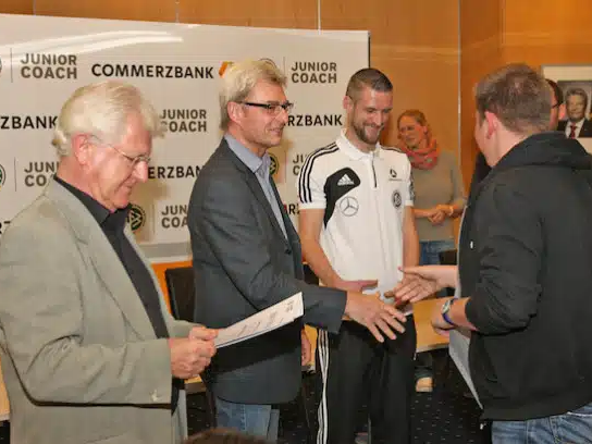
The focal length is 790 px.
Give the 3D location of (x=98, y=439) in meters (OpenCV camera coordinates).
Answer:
(-0.45, 0.49, 1.80)

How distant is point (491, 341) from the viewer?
7.26 ft

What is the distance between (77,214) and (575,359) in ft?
4.41

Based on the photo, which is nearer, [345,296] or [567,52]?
[345,296]

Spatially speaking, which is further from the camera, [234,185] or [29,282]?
[234,185]

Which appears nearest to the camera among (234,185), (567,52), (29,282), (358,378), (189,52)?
(29,282)

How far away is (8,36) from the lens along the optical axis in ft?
14.5

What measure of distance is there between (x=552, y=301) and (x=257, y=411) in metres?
1.05

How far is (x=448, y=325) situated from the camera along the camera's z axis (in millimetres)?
2372

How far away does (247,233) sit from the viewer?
2.50m

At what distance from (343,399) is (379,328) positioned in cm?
63

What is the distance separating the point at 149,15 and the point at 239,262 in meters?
3.64

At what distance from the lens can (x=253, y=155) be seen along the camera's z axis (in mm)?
2671

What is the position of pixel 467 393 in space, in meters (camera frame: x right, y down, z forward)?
(1.08, 1.08, 5.02)

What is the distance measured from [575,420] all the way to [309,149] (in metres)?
3.35

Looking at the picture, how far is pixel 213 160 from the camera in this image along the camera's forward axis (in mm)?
2636

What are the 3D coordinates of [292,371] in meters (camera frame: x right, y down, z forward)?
(-0.01, 0.50, 2.68)

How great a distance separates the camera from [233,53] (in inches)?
199

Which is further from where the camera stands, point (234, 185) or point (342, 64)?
point (342, 64)

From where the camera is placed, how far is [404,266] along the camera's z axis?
3648mm

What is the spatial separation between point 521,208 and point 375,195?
1477 millimetres

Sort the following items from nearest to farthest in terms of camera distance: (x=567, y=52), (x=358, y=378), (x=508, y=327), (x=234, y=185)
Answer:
1. (x=508, y=327)
2. (x=234, y=185)
3. (x=358, y=378)
4. (x=567, y=52)

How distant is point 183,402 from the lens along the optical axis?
2.12 meters
